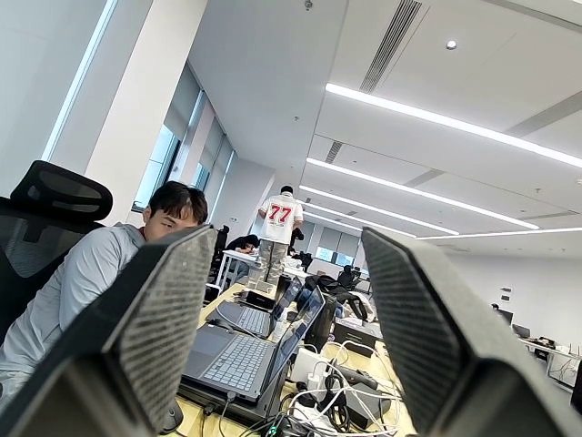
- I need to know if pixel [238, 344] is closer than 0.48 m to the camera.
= no
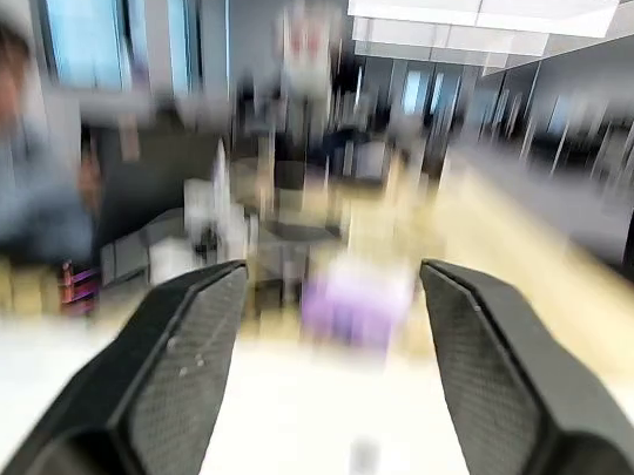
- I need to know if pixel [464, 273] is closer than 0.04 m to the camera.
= no
